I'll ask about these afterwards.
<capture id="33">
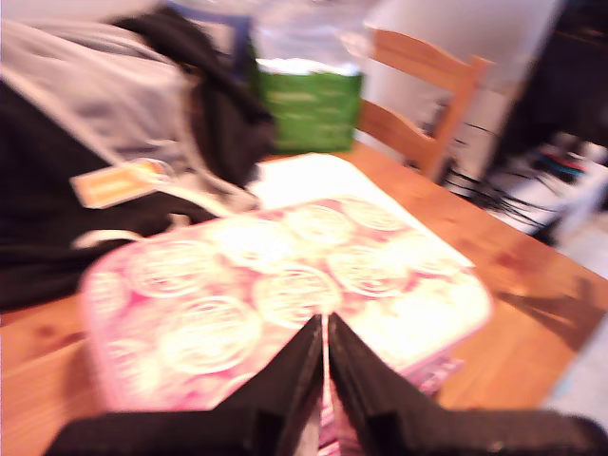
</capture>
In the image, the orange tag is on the left.
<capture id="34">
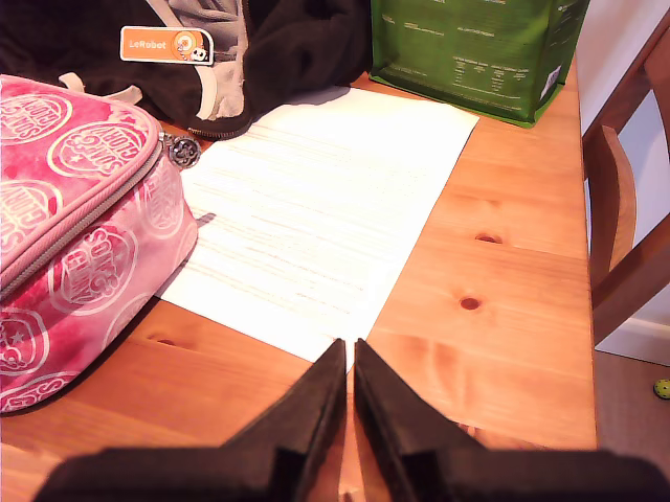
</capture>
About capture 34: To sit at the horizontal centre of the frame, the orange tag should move right.
